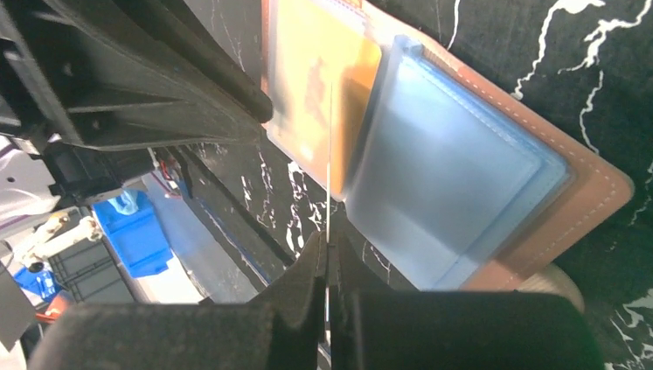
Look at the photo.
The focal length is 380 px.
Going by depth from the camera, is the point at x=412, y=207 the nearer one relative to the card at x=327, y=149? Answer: yes
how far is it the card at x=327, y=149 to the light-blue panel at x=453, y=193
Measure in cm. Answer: 7 centimeters
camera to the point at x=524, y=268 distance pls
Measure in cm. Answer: 13 centimeters
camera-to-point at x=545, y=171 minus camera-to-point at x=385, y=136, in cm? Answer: -4 centimeters
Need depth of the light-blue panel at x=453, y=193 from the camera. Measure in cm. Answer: 13 centimeters
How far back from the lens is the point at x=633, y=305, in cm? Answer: 11 centimeters
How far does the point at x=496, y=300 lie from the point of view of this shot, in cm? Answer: 3 centimeters
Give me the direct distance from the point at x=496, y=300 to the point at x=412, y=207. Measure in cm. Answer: 12 centimeters
